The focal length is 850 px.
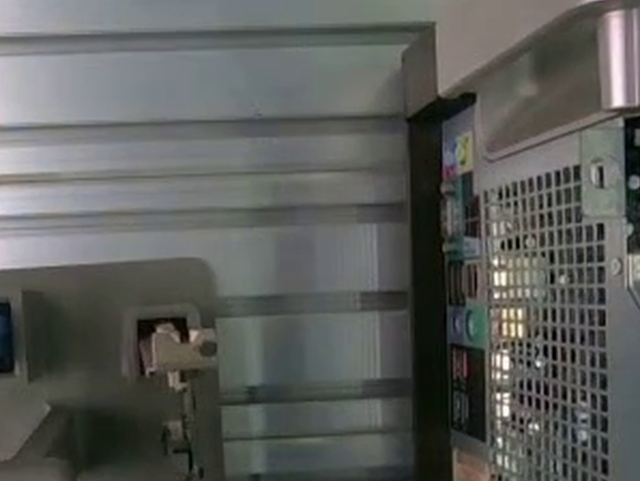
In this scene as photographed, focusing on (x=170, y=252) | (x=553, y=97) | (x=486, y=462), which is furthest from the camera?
(x=170, y=252)

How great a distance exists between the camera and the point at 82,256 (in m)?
0.364

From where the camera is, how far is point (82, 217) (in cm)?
36.6

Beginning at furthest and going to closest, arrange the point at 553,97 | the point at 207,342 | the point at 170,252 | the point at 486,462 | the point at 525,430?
1. the point at 170,252
2. the point at 486,462
3. the point at 525,430
4. the point at 553,97
5. the point at 207,342

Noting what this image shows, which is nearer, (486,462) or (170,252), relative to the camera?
(486,462)

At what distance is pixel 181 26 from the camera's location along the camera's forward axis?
0.379 metres

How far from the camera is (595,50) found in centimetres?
25.0

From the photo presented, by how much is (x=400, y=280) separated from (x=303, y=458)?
0.298 feet

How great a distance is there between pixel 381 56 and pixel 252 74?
5.8cm

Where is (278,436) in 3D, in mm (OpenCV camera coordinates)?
(-19, 88, 376)

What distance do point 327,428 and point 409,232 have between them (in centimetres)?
9.5

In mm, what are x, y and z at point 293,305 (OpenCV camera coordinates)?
(-12, 30, 381)

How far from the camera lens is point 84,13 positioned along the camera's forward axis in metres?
0.371

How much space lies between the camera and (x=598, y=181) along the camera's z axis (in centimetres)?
24.5

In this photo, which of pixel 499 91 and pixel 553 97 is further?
pixel 499 91

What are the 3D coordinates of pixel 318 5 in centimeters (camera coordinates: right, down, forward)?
(-0.2, -10.4, 39.1)

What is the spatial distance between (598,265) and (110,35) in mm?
228

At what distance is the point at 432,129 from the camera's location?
1.238ft

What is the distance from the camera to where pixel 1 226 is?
1.177 feet

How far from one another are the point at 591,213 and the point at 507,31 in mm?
70

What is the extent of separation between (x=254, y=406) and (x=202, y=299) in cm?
5.4

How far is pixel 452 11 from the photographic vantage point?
1.075 feet

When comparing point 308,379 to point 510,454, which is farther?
point 308,379
